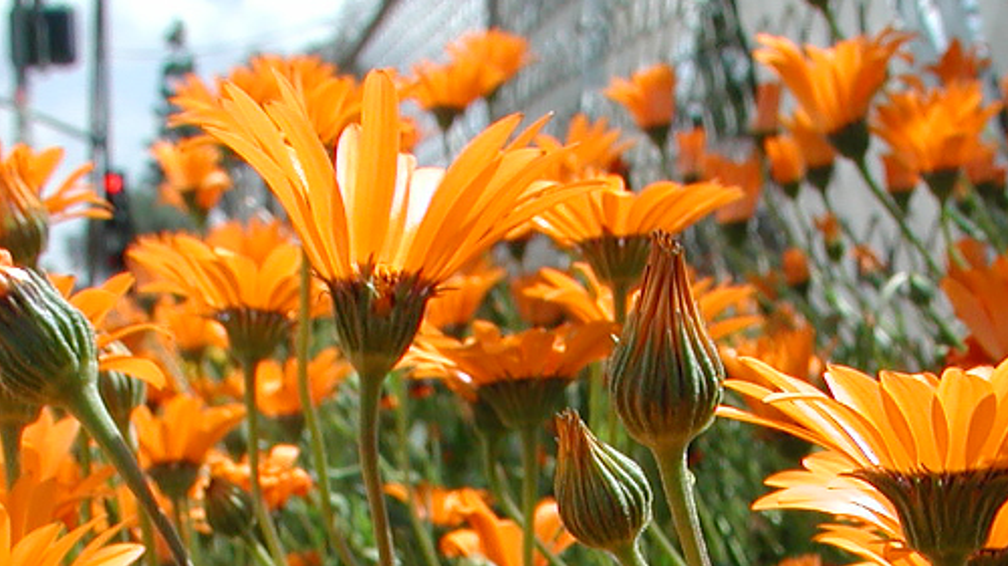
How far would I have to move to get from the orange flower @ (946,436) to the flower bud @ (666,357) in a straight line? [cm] 4.7 centimetres.
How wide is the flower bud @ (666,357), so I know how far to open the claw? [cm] 1.7 centimetres.
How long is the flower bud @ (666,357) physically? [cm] 3.5 centimetres.
